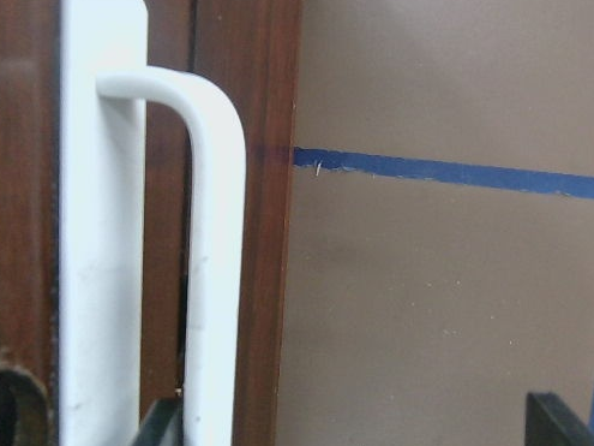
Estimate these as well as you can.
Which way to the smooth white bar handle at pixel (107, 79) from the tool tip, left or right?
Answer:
left
